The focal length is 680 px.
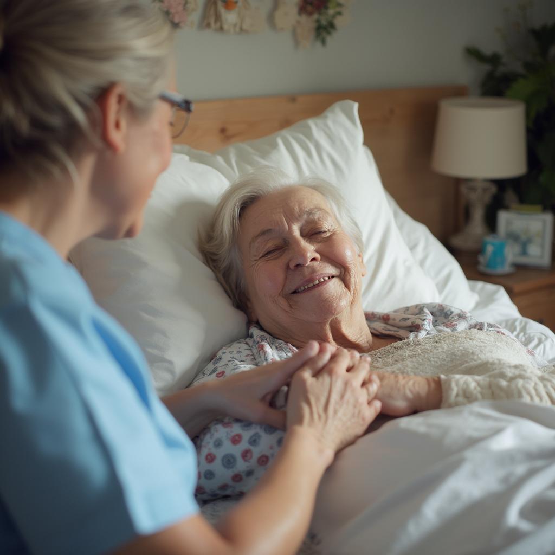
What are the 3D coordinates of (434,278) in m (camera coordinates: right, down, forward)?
(0.52, 0.00, 2.28)

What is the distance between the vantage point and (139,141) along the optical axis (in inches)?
33.2

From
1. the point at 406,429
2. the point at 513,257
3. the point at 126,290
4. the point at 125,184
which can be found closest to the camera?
the point at 125,184

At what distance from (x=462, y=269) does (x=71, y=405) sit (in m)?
2.45

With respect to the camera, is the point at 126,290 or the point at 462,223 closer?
the point at 126,290

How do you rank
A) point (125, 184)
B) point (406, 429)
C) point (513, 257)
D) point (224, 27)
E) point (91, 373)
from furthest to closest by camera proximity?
point (513, 257)
point (224, 27)
point (406, 429)
point (125, 184)
point (91, 373)

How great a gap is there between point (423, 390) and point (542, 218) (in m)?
1.86

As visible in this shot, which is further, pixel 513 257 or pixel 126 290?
pixel 513 257

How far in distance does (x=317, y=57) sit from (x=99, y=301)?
63.3 inches

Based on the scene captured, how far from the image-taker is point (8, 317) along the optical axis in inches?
27.5

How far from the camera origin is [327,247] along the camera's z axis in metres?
1.57

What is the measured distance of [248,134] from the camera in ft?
8.32

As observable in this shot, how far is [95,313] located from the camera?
0.75 metres

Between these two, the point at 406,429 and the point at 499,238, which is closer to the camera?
the point at 406,429

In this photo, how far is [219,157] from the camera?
2010mm

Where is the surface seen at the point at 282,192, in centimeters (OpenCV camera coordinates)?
(1, -21, 166)

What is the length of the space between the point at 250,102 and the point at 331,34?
0.51 m

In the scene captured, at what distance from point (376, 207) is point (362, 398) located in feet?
3.63

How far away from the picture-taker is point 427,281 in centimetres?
212

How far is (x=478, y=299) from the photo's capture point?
2.30 metres

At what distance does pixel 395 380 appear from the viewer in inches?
48.8

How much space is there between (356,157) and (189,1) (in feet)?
2.65

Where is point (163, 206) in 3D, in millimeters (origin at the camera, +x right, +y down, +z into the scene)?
(-285, -178, 1706)
